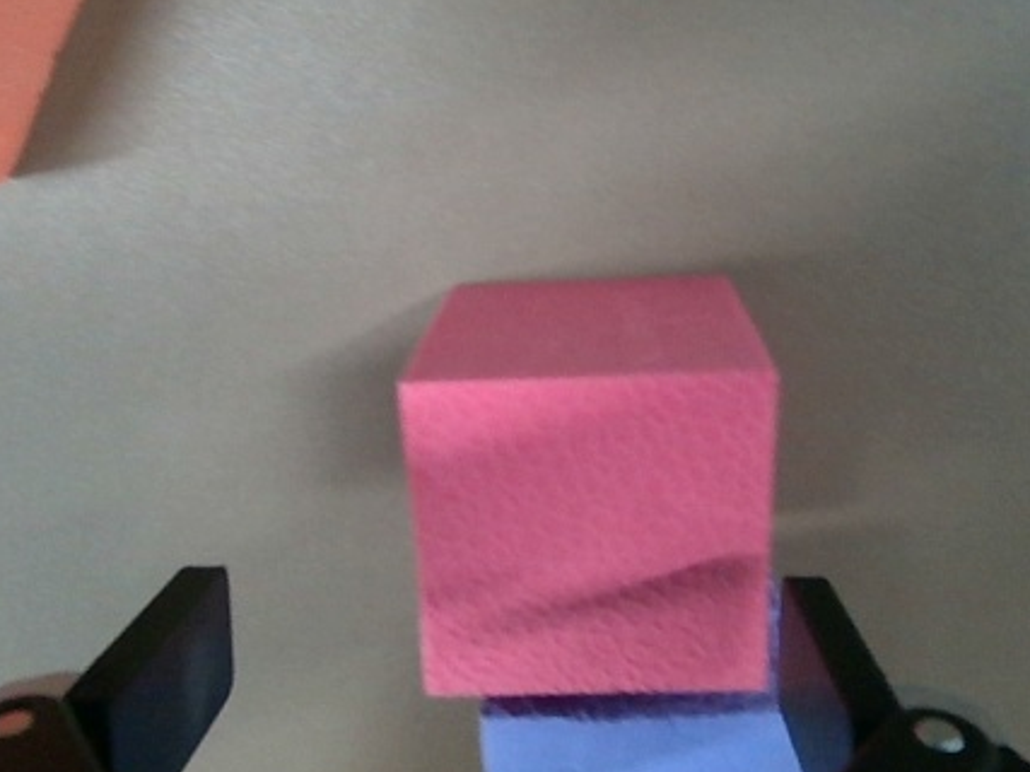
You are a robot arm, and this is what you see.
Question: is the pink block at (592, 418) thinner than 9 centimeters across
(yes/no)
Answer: yes

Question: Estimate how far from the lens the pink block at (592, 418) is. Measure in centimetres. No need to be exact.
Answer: 15 centimeters

